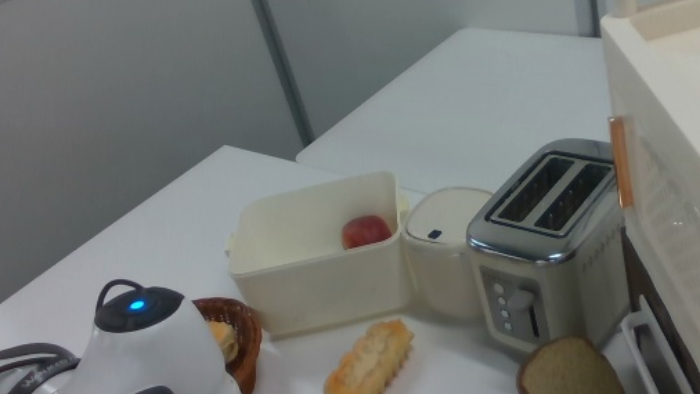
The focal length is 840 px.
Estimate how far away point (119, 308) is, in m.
0.692
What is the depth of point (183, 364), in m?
0.692
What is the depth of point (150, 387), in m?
0.675
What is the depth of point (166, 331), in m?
0.678
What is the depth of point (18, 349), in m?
0.730
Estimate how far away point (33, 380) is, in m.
0.688
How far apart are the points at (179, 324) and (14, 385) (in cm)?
14.5
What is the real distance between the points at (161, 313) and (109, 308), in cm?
4.7
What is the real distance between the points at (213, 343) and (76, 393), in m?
0.117
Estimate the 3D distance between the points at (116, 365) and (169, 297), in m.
0.069
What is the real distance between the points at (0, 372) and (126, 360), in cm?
12.2
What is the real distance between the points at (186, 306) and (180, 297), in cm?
1.1
